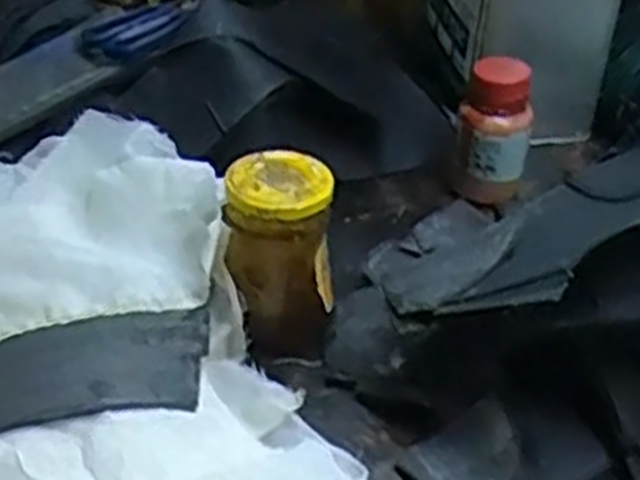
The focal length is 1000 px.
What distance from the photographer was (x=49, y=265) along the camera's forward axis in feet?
1.910

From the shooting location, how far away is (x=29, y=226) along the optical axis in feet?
2.072

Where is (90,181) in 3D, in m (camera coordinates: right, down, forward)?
(-0.152, -0.039, 0.654)

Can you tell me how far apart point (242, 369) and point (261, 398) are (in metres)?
0.029

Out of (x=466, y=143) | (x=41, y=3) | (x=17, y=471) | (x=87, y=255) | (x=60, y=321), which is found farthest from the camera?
(x=41, y=3)

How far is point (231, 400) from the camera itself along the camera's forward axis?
552 mm

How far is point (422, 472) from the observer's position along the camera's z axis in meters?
0.508

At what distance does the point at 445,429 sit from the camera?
530mm

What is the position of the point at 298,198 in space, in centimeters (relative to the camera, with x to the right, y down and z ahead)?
(-1.1, -2.2, 53.1)

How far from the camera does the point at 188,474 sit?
0.433m

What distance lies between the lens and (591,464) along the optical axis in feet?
1.651

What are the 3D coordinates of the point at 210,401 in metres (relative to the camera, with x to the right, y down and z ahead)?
(-0.054, 0.080, 0.495)

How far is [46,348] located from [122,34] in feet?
1.022

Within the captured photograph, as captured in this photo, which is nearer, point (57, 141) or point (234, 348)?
point (234, 348)

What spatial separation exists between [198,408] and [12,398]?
0.090 metres

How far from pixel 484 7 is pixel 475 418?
30.8 cm

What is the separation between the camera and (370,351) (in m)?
0.570

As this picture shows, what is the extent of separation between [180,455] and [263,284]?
0.147m

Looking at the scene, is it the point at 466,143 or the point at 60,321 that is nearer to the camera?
the point at 60,321

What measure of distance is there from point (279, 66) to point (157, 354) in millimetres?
264

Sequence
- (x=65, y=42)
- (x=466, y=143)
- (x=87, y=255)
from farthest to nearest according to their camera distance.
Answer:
(x=65, y=42) → (x=466, y=143) → (x=87, y=255)

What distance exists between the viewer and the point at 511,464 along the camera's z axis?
51.0 centimetres

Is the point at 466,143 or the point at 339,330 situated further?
the point at 466,143
